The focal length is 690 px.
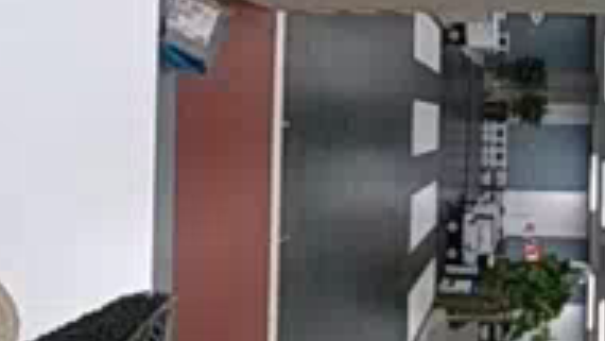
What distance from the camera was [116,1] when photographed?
44.6 centimetres

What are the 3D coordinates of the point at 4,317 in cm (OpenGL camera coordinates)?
(-11.9, -5.9, -31.8)

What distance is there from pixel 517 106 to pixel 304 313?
742.1cm

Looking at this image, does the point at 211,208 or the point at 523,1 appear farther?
the point at 211,208

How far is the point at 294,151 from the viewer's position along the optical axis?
3.475 m

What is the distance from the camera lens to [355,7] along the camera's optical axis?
2.679 meters

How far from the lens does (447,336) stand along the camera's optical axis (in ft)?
27.867

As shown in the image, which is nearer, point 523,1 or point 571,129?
point 523,1

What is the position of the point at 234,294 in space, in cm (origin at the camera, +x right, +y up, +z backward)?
(-25.4, -49.2, -292.0)

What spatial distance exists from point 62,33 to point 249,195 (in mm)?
2603

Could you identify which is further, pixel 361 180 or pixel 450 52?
pixel 450 52

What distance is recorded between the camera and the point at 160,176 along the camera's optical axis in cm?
229.8

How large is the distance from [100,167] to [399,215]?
5687 millimetres

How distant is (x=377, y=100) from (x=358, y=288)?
136.4 centimetres

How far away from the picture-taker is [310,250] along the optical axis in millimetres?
3813

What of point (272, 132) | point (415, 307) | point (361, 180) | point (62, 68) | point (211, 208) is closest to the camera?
point (62, 68)

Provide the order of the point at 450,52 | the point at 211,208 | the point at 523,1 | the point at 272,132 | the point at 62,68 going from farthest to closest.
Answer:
the point at 450,52 > the point at 272,132 > the point at 211,208 > the point at 523,1 > the point at 62,68

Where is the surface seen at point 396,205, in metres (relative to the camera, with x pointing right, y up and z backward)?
(0.816, -0.300, -5.919)

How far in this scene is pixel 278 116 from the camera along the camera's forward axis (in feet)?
10.549

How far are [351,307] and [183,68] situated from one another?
2.866 metres

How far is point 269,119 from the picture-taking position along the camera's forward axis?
3.125m

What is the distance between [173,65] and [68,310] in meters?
1.796

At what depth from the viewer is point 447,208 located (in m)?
9.278
